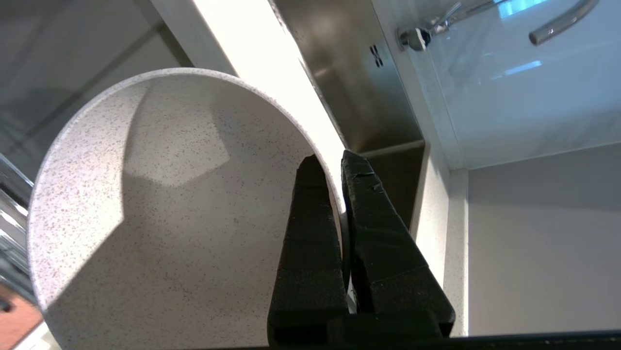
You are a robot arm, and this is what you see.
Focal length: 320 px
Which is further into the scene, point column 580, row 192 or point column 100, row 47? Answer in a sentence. Point column 580, row 192 is farther.
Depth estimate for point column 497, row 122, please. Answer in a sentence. It's 81.3 centimeters away.
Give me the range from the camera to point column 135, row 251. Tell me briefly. Somewhere near 16.3 centimeters.
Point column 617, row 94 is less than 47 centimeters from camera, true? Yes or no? No
